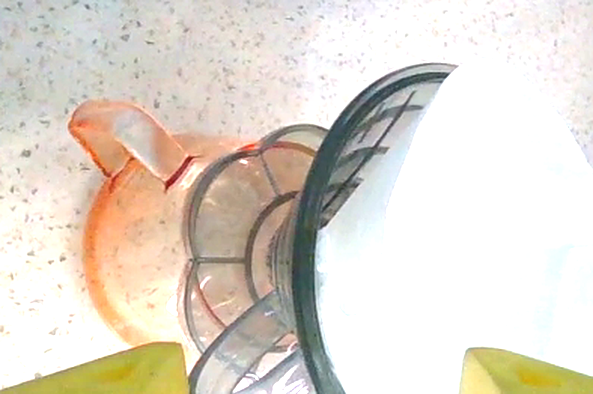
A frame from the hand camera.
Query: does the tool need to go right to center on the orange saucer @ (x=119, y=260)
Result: no
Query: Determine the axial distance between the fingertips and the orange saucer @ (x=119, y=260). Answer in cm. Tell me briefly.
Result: Estimated 14.2 cm.
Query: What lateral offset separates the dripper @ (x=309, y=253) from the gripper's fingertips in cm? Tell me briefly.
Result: 0.3 cm to the left, approximately.
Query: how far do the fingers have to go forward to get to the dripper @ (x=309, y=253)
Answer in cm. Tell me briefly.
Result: 3.6 cm ahead.
